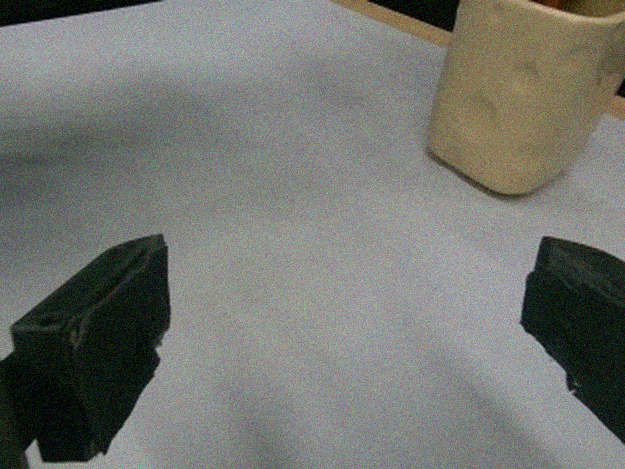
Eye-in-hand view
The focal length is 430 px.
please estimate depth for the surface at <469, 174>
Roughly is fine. Looks like 28 centimeters.
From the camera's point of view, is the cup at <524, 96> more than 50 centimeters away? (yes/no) no
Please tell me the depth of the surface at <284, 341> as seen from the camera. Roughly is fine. The depth is 20 centimeters.
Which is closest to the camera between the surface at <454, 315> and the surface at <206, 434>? Looks like the surface at <206, 434>.
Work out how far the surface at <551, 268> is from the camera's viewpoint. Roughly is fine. Around 8 centimeters.
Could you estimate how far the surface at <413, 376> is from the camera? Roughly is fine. 19 centimeters, roughly.
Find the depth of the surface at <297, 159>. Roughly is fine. I'd say 30 centimeters.
